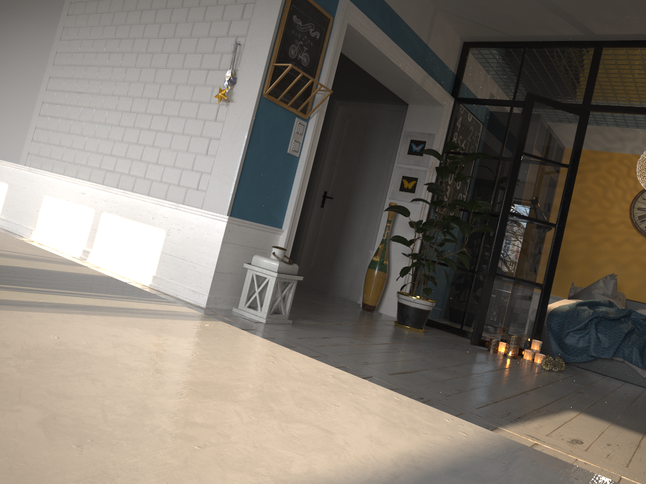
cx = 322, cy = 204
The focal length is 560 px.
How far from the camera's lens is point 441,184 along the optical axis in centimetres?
581

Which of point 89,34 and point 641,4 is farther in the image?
point 89,34

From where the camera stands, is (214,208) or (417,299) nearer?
(214,208)

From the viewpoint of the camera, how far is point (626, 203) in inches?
284

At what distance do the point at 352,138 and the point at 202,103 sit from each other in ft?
10.4

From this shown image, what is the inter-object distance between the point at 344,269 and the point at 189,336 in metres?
6.16

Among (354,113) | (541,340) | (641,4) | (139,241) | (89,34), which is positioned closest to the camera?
(139,241)

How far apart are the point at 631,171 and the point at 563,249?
1320mm

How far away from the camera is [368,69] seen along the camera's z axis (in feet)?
17.0

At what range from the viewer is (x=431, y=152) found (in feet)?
17.0

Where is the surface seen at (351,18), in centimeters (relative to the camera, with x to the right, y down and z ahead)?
(22, -141, 423)

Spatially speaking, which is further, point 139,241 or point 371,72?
point 371,72

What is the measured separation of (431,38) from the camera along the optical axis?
5375mm

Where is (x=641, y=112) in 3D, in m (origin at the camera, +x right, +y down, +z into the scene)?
(2.79, -0.80, 4.88)

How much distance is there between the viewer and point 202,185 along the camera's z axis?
371 cm

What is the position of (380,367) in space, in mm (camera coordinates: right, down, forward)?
(312, 883, 3016)

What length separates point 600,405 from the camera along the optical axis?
3.50 meters

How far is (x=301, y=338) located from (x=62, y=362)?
3063 mm

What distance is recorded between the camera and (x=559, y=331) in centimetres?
526

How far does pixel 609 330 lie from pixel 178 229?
3954 mm

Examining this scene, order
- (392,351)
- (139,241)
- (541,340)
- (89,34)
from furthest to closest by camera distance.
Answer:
(541,340)
(89,34)
(139,241)
(392,351)

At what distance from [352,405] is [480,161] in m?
5.54

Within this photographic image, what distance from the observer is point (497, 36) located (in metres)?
5.63
